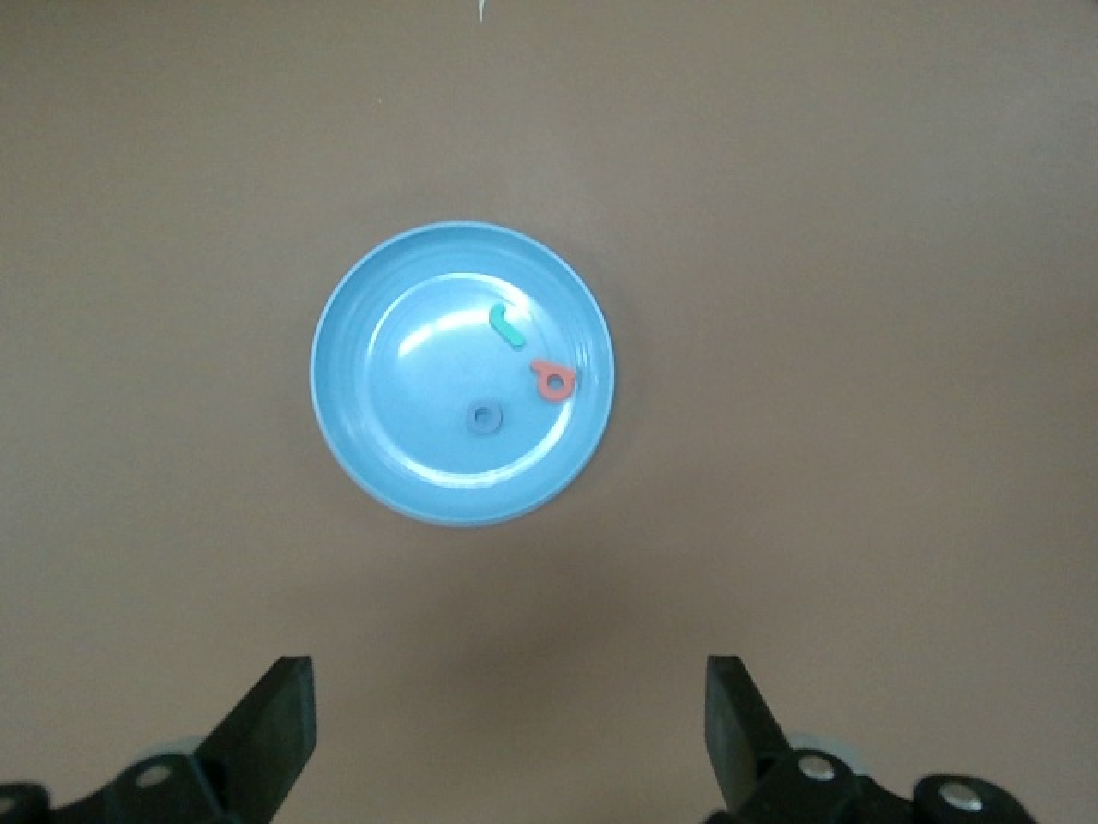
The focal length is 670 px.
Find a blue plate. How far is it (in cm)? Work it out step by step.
Position in the image: (404, 337)
Edges: (309, 373), (615, 373)
Span in the image = 615 − 309 = 306 px
Actual span ≈ 20.0 cm
Distance from the camera = focal length × actual span ÷ span in the image = 670 × 20.0 ÷ 306 = 43.8 cm
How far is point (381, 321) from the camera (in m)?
0.450
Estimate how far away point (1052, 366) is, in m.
0.497
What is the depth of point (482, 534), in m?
0.468
